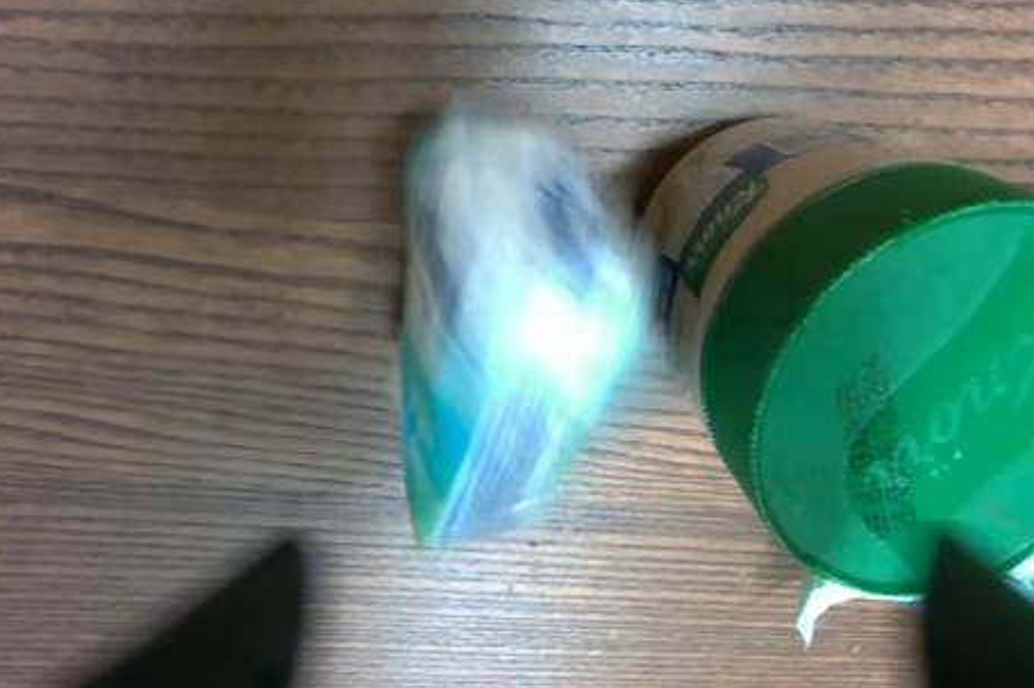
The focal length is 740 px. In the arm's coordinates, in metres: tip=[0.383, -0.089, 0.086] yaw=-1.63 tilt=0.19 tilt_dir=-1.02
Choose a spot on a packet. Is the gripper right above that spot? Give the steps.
Packet: pixel (526, 319)
Where the gripper would land: (546, 398)
Offset right in the image ≈ -0.003 m
Offset up in the image ≈ 0.016 m
Image right, in the arm's axes = (cos(yaw), sin(yaw)) = (cos(-1.63), sin(-1.63)) = (-0.059, -0.998)
Image up, in the arm's axes = (-sin(yaw), cos(yaw)) = (0.998, -0.059)
Move = offset right * image right + offset up * image up = -0.003 * (-0.059, -0.998) + 0.016 * (0.998, -0.059) = (0.016, 0.002) m
Target = tip + move = (0.383, -0.089) + (0.016, 0.002) = (0.399, -0.087) m
Length of the move = sqrt(0.016^2 + 0.002^2) = 0.016 m
Lined up (within 0.02 m)? 0.016 < 0.02, so yes
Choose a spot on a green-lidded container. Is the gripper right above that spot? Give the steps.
Green-lidded container: pixel (914, 316)
Where the gripper would land: (546, 398)
Offset right in the image ≈ 0.046 m
Offset up in the image ≈ 0.030 m
Image right, in the arm's axes = (cos(yaw), sin(yaw)) = (cos(-1.63), sin(-1.63)) = (-0.059, -0.998)
Image up, in the arm's axes = (-sin(yaw), cos(yaw)) = (0.998, -0.059)
Move = offset right * image right + offset up * image up = 0.046 * (-0.059, -0.998) + 0.030 * (0.998, -0.059) = (0.027, -0.048) m
Target = tip + move = (0.383, -0.089) + (0.027, -0.048) = (0.410, -0.137) m
Length of the move = sqrt(0.027^2 + (-0.048)^2) = 0.055 m
Lined up (within 0.02 m)? 0.055 >= 0.02, so no
